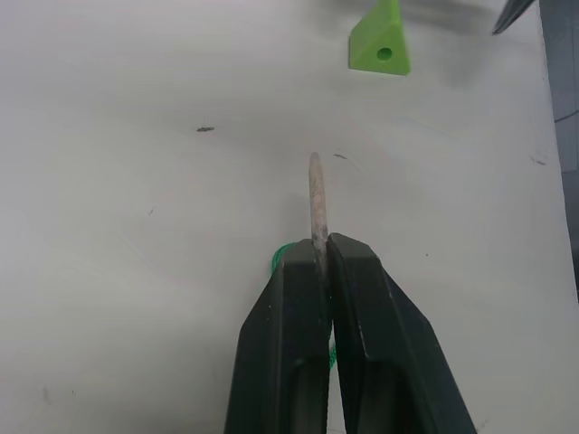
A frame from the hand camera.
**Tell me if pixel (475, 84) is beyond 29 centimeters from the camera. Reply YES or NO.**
NO

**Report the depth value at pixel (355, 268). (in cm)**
It's roughly 7.2 centimeters from the lens.

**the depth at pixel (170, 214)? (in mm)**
Its depth is about 134 millimeters.

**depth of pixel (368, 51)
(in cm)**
It's 17.2 centimeters away.

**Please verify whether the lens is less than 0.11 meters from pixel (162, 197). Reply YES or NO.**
NO

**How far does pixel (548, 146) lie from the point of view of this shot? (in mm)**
About 169 millimeters from the camera.

